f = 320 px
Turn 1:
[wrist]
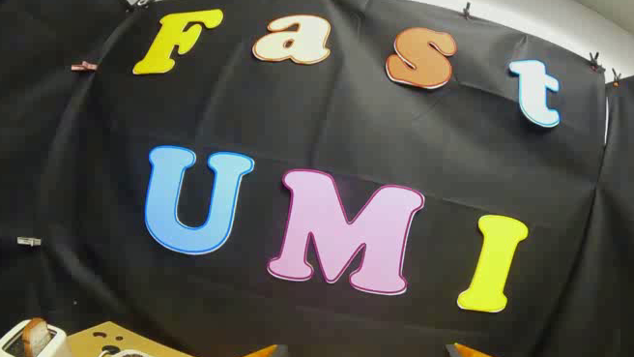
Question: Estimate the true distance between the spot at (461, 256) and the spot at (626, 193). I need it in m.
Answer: 0.583 metres

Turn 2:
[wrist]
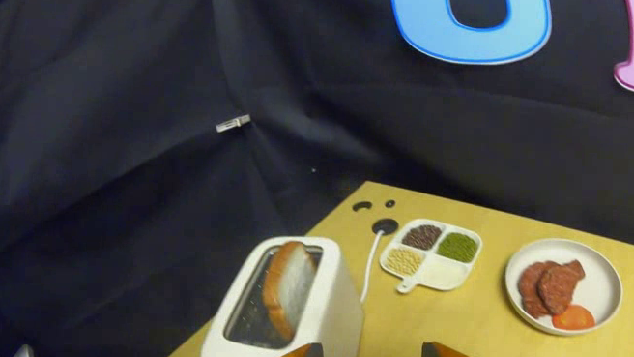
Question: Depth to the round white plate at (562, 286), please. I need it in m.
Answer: 0.332 metres from the camera.

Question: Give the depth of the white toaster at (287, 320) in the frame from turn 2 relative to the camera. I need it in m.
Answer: The depth is 0.257 metres.

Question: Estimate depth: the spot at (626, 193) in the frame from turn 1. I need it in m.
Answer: Somewhere near 0.594 metres.

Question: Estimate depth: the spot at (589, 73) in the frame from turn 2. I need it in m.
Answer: Maybe 0.347 metres.

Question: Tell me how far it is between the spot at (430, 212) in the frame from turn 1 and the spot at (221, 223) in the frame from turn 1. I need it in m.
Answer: Straight line: 0.532 metres.

